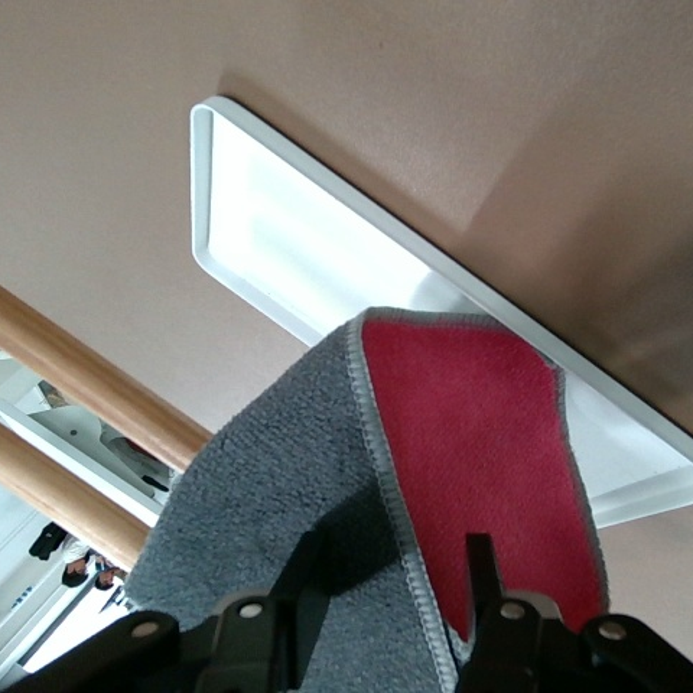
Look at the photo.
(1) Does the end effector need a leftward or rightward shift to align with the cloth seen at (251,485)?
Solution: From what I can see, left.
